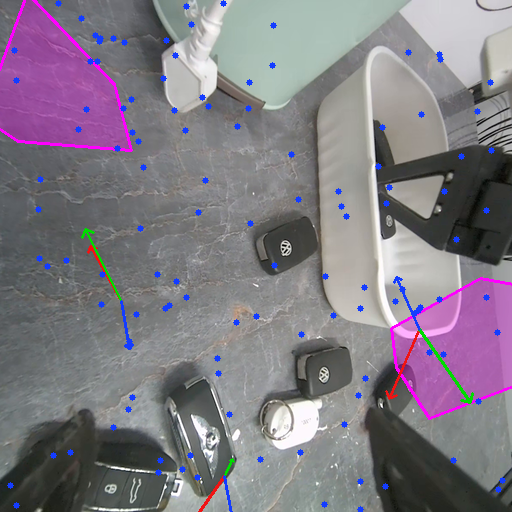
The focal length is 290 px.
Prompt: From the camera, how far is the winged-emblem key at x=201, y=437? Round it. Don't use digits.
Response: seventeen centimetres

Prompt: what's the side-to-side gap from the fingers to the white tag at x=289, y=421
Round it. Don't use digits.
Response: five centimetres to the right

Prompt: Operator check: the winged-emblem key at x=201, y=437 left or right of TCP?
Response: left

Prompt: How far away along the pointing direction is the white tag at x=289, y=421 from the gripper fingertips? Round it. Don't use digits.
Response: eight centimetres

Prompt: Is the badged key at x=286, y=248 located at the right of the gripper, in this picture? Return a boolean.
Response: true

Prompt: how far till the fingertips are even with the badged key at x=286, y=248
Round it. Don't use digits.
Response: fifteen centimetres

